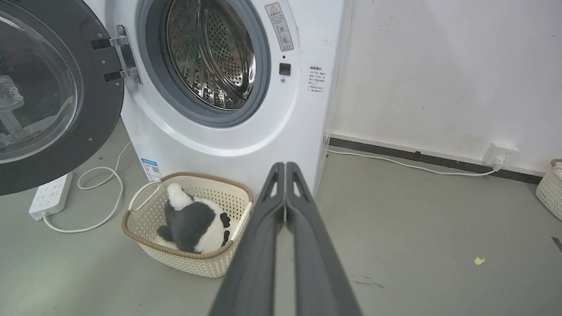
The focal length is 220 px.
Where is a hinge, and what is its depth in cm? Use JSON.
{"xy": [120, 42], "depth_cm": 50.2}
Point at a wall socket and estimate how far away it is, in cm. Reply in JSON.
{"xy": [500, 149], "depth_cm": 80.9}
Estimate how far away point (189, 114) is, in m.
0.58
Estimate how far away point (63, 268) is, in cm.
55.5
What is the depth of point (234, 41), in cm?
69.8
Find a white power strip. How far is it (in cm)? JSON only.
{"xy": [49, 200], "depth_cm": 71.7}
